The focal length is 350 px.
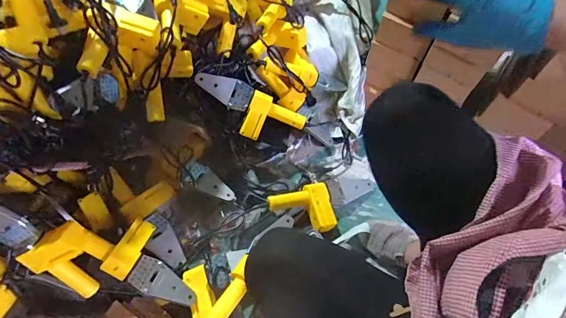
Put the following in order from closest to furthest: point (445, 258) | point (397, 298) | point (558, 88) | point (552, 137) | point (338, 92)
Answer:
point (445, 258) → point (397, 298) → point (558, 88) → point (552, 137) → point (338, 92)

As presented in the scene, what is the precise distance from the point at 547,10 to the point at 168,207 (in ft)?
2.505

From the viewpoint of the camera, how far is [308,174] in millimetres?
913

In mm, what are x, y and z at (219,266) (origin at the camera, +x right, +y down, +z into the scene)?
(-137, 233, 769)

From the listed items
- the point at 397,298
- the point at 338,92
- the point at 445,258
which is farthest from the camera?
the point at 338,92

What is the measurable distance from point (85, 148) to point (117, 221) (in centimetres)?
16.8

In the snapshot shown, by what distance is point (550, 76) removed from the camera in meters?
0.685

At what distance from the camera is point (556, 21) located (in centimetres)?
36.8

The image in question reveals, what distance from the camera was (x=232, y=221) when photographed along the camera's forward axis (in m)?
0.805

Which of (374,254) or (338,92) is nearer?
(374,254)

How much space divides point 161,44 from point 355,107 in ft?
1.621

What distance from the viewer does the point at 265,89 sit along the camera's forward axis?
3.001 ft

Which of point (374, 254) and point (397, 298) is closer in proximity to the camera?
point (397, 298)

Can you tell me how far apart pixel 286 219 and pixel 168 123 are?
0.350 metres

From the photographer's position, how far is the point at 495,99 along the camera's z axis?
780 millimetres

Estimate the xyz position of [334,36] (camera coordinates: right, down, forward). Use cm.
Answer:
(14.2, -33.6, 95.2)

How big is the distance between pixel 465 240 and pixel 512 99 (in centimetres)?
48.6

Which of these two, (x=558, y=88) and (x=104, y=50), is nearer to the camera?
(x=104, y=50)

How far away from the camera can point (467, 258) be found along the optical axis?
16.65 inches

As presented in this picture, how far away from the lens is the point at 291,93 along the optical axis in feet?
2.931

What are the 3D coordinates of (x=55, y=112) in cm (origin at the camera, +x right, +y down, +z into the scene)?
(-39.5, -8.1, 61.6)

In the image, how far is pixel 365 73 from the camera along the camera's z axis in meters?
0.948

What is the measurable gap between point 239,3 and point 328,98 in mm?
335
